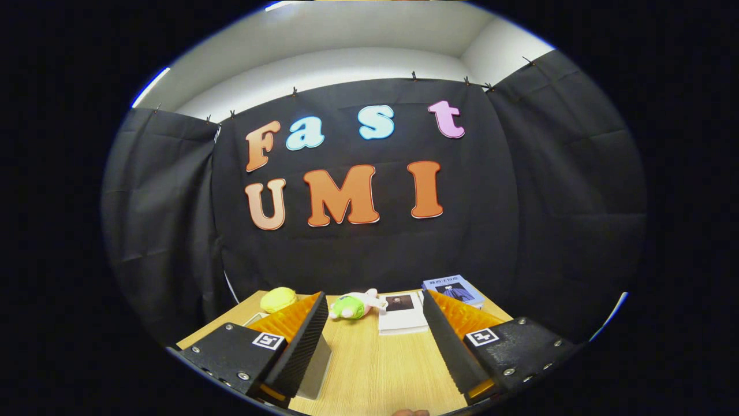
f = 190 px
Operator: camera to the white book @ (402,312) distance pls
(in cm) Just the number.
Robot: 56.7
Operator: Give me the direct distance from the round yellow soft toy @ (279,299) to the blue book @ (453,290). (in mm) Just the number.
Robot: 645
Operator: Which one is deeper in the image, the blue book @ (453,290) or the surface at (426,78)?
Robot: surface at (426,78)
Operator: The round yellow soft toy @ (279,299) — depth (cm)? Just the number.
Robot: 60.3
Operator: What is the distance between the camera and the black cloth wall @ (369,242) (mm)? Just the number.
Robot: 883
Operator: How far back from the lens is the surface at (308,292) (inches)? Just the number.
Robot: 35.5
